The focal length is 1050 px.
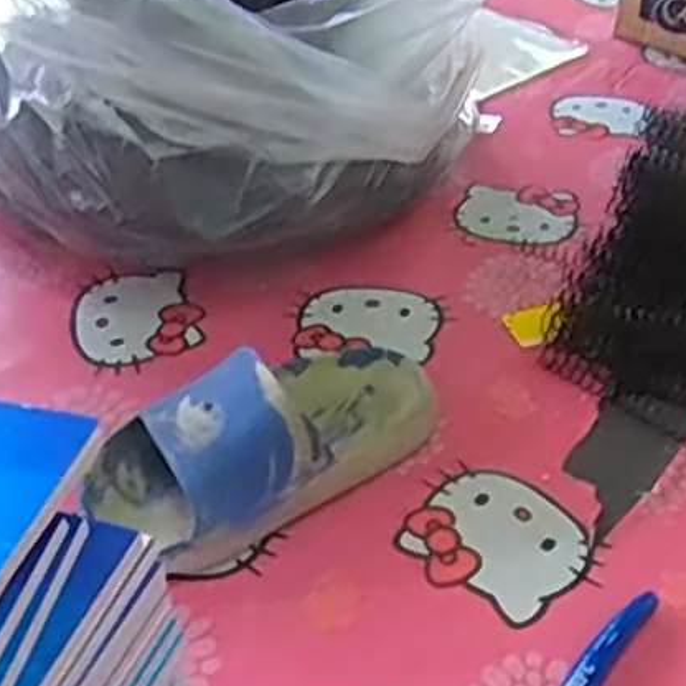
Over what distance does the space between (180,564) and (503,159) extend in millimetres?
413

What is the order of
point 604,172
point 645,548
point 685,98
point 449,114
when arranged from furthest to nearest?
point 685,98, point 604,172, point 449,114, point 645,548

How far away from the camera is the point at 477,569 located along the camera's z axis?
469mm

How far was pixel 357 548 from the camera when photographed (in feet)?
1.566

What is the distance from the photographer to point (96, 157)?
55.2 cm

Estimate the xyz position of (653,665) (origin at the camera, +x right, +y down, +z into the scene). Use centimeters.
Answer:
(12.7, 13.1, 42.8)

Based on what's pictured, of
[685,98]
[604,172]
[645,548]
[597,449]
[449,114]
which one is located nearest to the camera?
[645,548]

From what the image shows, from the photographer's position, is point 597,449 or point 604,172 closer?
point 597,449

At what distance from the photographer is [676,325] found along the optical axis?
556 millimetres

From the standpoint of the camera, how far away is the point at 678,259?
630 mm

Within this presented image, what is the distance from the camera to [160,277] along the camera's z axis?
24.79 inches

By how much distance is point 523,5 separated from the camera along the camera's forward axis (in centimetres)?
100.8

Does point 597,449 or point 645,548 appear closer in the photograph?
point 645,548

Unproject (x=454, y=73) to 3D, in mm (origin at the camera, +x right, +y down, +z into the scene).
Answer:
(65, -158, 607)

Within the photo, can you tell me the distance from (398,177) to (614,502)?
0.245m

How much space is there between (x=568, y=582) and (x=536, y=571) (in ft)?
0.048

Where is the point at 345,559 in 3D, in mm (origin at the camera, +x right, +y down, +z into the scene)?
(1, 96, 473)

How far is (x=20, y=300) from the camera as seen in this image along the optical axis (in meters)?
0.615

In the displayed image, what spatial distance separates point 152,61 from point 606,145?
370 millimetres

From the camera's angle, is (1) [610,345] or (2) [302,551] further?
(1) [610,345]

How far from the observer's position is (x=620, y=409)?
543 millimetres

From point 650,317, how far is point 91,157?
1.013 ft

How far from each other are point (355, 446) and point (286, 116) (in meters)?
0.179
